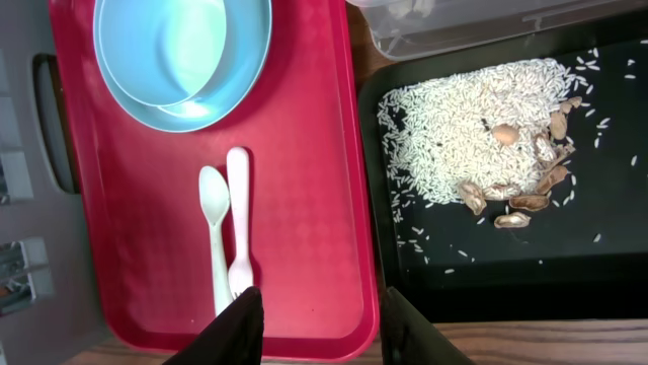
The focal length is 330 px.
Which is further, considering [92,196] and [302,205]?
[92,196]

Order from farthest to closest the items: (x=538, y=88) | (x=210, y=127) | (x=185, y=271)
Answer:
1. (x=185, y=271)
2. (x=210, y=127)
3. (x=538, y=88)

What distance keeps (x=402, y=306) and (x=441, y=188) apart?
20.0 cm

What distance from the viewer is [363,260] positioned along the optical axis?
0.912 ft

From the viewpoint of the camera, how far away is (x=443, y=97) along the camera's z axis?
0.252 m

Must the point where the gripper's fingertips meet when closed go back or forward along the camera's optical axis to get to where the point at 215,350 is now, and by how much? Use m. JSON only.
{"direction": "back", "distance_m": 0.035}

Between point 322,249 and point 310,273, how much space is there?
2.6cm

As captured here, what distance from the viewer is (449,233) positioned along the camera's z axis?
0.864ft

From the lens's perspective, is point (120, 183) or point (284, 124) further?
point (120, 183)

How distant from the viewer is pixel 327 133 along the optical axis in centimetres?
28.2

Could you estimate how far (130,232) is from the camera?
0.352m

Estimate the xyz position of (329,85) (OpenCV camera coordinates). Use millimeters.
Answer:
(7, -81, 278)

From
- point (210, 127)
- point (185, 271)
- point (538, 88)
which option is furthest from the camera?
point (185, 271)

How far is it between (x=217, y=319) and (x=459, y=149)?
229 millimetres

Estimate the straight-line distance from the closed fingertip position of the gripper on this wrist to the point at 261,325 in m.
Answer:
0.019

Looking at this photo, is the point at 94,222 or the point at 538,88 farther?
the point at 94,222

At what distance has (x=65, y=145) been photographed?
34.5cm

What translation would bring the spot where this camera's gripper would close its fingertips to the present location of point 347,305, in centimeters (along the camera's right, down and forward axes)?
(2.4, 7.6, 19.9)

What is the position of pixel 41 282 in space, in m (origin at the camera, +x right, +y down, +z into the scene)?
(-0.268, 0.096, 0.312)

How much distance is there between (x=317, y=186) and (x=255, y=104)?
0.092 meters

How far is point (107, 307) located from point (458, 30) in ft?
1.441

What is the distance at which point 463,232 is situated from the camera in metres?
0.260

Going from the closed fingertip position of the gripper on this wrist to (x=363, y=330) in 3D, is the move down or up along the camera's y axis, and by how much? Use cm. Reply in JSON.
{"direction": "down", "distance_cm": 9.5}

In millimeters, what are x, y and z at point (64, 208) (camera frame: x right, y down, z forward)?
(-266, 28, 337)

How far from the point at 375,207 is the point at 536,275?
0.134 metres

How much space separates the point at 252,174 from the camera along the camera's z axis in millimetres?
305

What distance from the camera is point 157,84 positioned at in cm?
31.3
